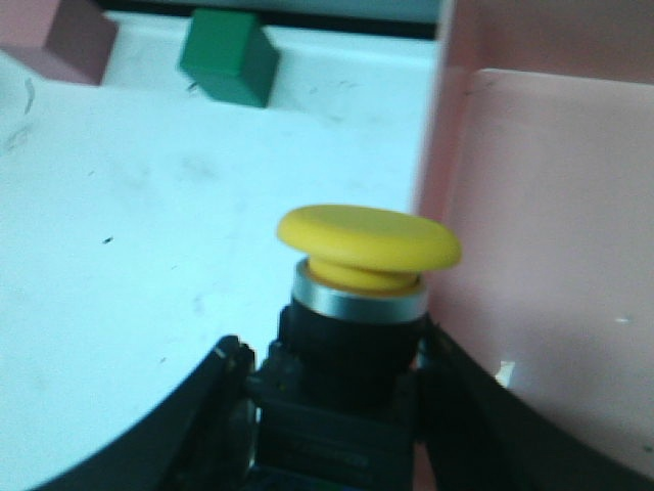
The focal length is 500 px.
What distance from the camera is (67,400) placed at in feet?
1.187

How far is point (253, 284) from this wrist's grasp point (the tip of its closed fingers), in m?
0.239

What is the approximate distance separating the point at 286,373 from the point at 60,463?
13.16 inches

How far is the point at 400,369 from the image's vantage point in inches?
3.79

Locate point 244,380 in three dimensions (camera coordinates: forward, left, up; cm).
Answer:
(9.3, 1.5, -2.7)

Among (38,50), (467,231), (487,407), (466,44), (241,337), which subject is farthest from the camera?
(38,50)

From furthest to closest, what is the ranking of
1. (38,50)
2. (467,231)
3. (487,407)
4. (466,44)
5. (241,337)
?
(38,50) > (241,337) > (467,231) > (466,44) > (487,407)

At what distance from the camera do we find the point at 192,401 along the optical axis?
0.271 feet

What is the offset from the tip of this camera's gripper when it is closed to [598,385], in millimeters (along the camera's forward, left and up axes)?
(169, -151, -53)

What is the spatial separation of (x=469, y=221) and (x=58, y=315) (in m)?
0.305

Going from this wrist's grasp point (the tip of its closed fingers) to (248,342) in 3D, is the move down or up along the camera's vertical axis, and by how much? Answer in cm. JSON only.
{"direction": "down", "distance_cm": 4.1}

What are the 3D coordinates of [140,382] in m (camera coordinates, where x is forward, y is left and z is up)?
(0.352, 0.127, -0.103)

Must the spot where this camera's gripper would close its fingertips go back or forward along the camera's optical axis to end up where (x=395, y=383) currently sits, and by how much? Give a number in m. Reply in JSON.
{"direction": "back", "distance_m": 0.019}

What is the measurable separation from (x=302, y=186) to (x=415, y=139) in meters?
0.085

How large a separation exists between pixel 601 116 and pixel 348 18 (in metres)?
0.188

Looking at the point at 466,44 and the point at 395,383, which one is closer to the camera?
the point at 395,383

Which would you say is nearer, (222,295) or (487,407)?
(487,407)

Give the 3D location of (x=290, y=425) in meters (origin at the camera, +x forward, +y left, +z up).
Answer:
(0.092, 0.006, -0.035)

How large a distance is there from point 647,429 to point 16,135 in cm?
50.0

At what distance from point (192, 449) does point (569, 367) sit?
27.3 centimetres

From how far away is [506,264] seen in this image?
0.311m

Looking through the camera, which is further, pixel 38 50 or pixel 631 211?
pixel 38 50

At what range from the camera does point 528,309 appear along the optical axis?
0.302 meters

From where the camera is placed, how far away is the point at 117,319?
36.8cm

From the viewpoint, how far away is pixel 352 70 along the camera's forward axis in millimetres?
371

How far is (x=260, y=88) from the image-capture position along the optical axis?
36.6 cm

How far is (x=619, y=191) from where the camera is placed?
1.005 ft
